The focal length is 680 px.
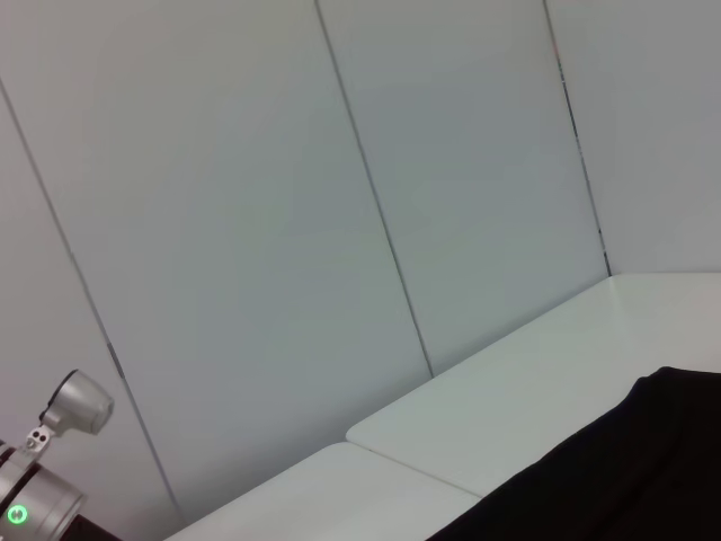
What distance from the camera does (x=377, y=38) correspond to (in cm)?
91.4

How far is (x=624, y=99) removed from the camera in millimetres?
989

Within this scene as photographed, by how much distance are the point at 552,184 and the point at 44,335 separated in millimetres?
745

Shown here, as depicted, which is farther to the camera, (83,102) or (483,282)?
(483,282)

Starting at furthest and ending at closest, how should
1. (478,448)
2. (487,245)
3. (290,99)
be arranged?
(487,245) > (290,99) > (478,448)

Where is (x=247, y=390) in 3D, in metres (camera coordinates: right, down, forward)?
(-0.154, 0.150, 0.875)

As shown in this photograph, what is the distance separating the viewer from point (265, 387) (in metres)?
0.885

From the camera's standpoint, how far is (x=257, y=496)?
80.8cm

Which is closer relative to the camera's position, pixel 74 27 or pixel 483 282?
pixel 74 27

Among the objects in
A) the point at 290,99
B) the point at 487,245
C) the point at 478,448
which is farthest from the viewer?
the point at 487,245

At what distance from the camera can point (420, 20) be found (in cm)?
94.0

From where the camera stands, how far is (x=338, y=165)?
904 mm

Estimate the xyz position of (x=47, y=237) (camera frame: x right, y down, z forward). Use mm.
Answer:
(-351, -40, 758)

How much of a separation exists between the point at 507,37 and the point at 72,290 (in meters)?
0.689

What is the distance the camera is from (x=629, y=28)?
94.0 centimetres

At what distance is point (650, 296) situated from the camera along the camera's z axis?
99.4 cm

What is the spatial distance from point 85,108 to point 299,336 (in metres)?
0.373

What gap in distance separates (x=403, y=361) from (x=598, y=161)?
439mm

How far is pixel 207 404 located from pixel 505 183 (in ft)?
1.752

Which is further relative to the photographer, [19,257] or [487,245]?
[487,245]

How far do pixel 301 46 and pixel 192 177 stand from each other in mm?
219

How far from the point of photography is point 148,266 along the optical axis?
2.651 ft

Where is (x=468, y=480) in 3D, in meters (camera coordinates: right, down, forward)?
(0.101, 0.208, 0.686)
